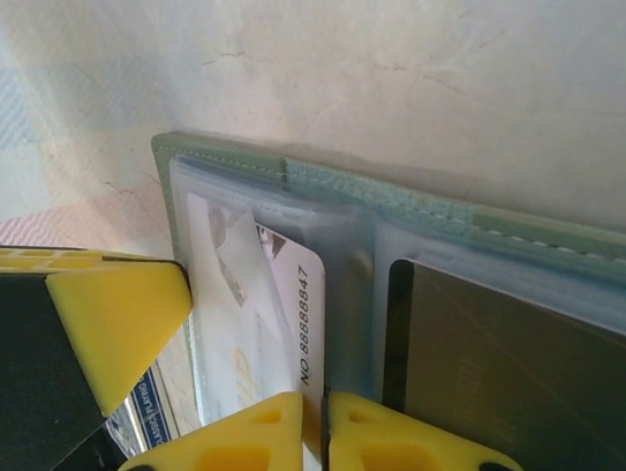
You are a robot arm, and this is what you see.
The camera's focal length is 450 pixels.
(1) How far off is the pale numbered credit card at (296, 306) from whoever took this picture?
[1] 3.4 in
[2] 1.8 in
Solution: 1
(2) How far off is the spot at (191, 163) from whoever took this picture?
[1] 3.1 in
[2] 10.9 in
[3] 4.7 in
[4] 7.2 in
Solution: 3
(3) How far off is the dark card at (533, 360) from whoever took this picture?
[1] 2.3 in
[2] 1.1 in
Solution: 1
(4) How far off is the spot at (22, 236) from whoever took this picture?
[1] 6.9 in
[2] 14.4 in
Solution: 2
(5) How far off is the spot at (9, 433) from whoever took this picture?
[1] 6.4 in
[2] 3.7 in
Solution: 2
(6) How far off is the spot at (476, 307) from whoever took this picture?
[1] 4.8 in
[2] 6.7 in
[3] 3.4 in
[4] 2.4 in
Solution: 4
